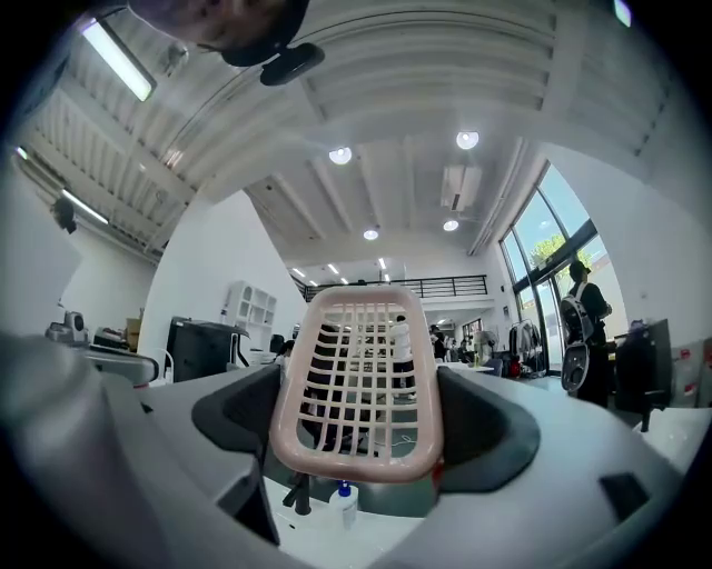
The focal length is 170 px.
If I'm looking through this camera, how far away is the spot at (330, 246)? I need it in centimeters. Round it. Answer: 725 centimeters
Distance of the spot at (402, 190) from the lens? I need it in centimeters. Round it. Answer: 472 centimeters
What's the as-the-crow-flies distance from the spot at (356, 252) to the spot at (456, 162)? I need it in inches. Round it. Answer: 189 inches
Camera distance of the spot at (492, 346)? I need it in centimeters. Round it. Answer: 414 centimeters
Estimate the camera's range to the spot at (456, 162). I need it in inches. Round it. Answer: 134 inches
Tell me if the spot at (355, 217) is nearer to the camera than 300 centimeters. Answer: no
